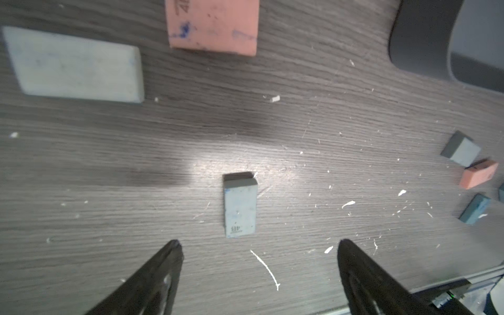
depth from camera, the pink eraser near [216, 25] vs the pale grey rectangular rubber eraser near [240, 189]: closer
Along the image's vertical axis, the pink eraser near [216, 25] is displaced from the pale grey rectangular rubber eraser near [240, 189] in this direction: up.
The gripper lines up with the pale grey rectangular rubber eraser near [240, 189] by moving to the left.
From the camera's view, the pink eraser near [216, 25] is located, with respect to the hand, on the left.
